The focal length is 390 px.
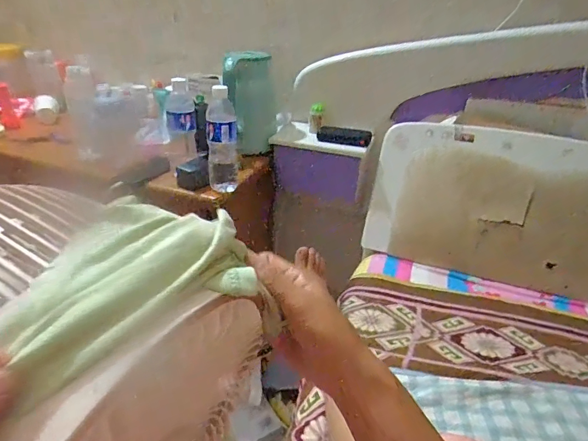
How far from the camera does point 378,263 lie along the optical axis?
972 mm

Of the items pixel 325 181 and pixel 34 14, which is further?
pixel 34 14

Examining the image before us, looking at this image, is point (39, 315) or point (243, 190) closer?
point (39, 315)

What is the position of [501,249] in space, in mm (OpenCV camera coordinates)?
(501, 71, 952)

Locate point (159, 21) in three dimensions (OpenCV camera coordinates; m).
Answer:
(-0.379, -0.561, 1.111)

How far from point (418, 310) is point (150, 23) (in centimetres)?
105.4

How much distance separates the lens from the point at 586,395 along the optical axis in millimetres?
685

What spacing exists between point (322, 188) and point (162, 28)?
0.65 meters

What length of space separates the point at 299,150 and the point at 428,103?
33.0 centimetres

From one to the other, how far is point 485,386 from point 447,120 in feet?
1.85

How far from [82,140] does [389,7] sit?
827 millimetres

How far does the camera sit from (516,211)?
86.7 cm

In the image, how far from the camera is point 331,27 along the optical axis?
105.2 centimetres

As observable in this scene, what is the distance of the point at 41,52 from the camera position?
3.703ft

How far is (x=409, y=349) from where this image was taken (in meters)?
0.77

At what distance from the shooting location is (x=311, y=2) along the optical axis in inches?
40.06

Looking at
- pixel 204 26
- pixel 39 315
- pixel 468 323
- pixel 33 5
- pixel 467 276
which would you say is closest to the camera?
pixel 39 315

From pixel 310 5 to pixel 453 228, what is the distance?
0.68 meters

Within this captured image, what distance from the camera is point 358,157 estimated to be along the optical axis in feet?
3.18

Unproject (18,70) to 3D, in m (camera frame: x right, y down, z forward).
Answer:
(-0.848, -0.462, 1.214)

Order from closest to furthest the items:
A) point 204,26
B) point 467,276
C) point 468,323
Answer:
point 468,323, point 467,276, point 204,26

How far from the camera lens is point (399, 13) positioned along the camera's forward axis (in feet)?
3.28
